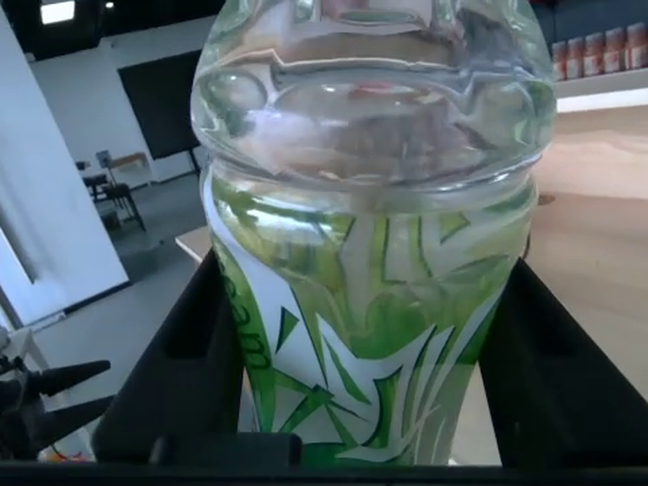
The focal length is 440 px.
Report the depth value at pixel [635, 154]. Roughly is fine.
0.6 m.
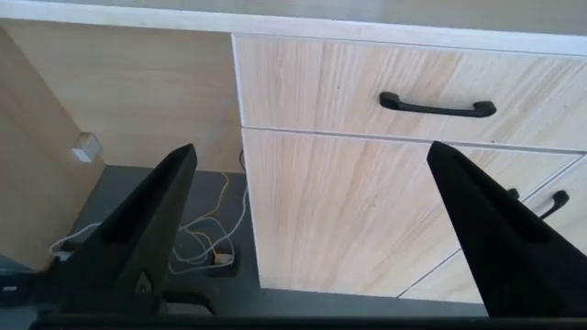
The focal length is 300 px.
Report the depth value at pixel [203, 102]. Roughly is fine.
1.1 m.
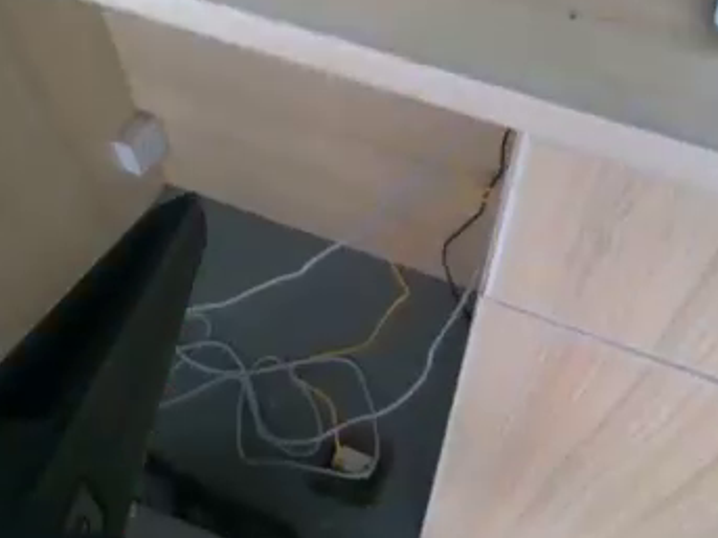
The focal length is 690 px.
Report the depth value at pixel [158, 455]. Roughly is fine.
1.3 m.
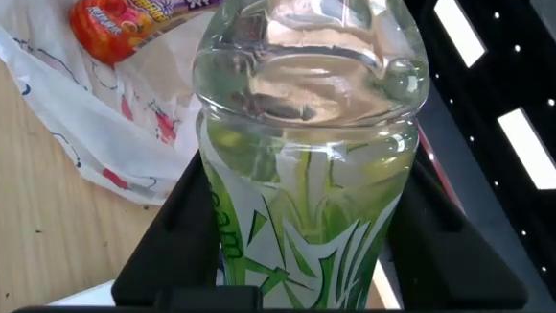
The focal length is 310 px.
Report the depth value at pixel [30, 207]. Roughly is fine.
0.2 m.
